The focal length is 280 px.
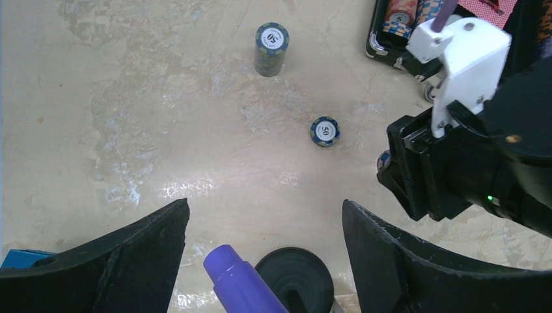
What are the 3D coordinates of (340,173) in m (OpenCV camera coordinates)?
(0.082, 0.020, 0.383)

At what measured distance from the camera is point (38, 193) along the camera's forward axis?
1.122ft

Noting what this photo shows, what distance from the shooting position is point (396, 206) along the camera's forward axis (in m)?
0.386

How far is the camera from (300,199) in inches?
14.74

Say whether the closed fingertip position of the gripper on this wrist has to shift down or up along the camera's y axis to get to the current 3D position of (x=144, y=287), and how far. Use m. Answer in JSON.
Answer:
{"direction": "down", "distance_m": 0.020}

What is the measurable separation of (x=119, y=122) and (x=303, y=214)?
0.269 meters

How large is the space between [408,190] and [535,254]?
12.71 inches

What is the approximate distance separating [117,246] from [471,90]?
0.710 feet

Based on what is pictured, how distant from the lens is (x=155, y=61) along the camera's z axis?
0.374 meters

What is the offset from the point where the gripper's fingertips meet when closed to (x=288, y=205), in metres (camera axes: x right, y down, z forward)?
(0.019, 0.038, 0.224)

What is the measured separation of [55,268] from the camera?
63 millimetres

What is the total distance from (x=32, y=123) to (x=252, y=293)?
36.6cm

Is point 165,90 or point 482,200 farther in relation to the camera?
point 165,90

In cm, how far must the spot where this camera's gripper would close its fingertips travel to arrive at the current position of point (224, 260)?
7.4

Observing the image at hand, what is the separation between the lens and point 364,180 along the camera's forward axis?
1.267 ft

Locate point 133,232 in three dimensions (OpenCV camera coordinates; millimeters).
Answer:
(-51, 25, 95)

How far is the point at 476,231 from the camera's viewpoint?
394 millimetres

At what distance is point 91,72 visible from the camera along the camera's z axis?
0.364 m

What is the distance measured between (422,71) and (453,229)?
0.968 feet

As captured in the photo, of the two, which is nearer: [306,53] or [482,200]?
[482,200]

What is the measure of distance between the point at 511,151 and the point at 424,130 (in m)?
0.087

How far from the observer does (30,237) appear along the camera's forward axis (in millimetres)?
336

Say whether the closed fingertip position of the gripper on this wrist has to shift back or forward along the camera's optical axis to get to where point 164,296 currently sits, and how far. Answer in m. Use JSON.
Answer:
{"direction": "back", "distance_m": 0.034}

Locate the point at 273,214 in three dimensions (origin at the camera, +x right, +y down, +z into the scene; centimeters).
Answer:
(-0.9, 7.3, 36.9)

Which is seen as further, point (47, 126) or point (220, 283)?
point (47, 126)
